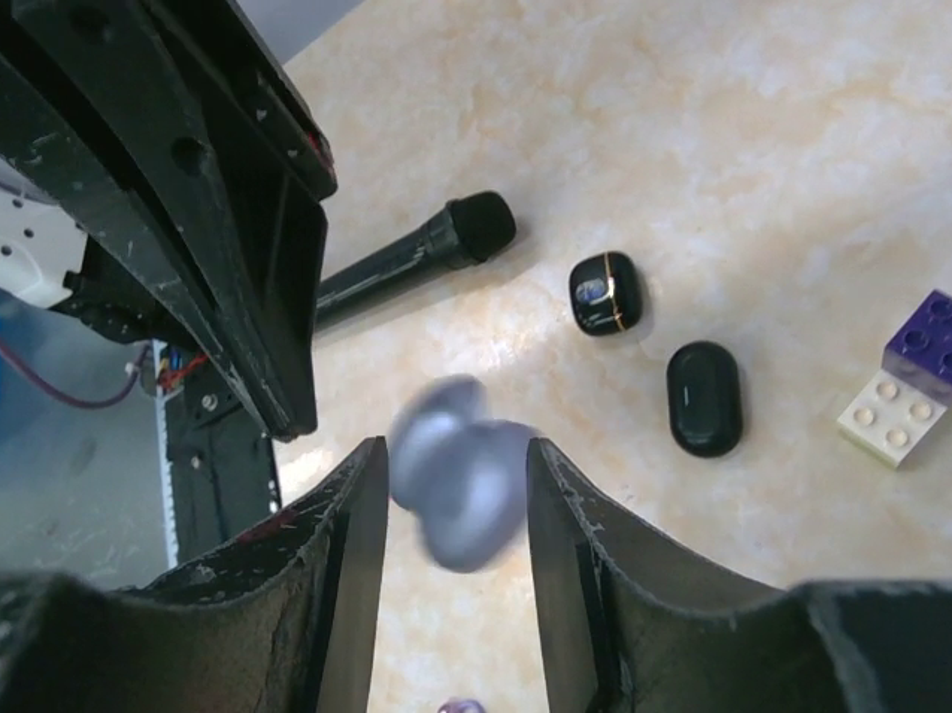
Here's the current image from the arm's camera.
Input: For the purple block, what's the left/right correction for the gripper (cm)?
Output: Right 19.7 cm
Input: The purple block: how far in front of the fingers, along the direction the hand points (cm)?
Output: 9.5 cm
